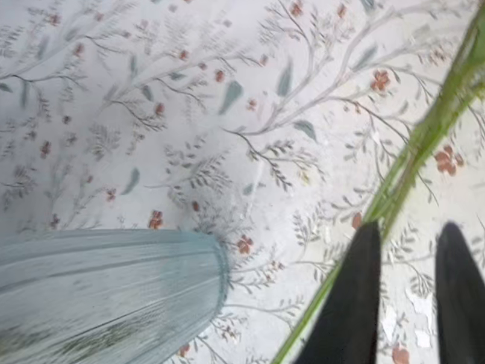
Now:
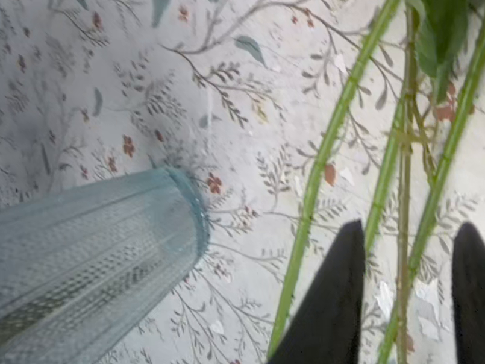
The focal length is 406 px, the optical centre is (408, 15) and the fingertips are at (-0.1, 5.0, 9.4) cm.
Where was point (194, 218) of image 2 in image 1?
[219, 278]
